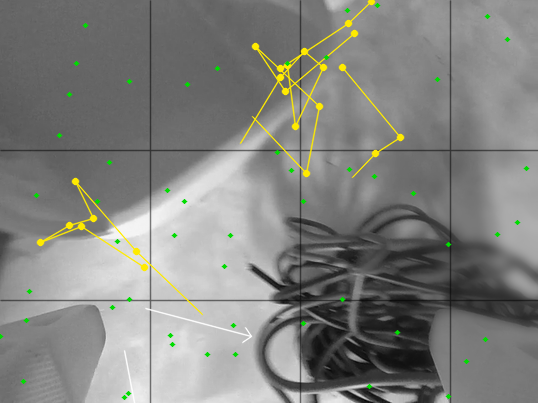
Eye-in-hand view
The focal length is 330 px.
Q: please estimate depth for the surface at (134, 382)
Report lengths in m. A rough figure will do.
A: Around 0.15 metres.
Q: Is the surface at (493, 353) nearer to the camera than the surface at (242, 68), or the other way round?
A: The surface at (493, 353).
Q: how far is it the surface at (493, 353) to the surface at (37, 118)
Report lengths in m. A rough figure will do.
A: Around 0.21 metres.
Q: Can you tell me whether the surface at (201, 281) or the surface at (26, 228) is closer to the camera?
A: The surface at (26, 228).
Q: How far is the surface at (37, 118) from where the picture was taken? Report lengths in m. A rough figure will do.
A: Around 0.17 metres.
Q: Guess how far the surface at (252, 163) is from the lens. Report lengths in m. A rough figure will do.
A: Around 0.19 metres.
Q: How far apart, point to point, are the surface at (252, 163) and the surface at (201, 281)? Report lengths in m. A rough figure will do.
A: Around 0.07 metres.
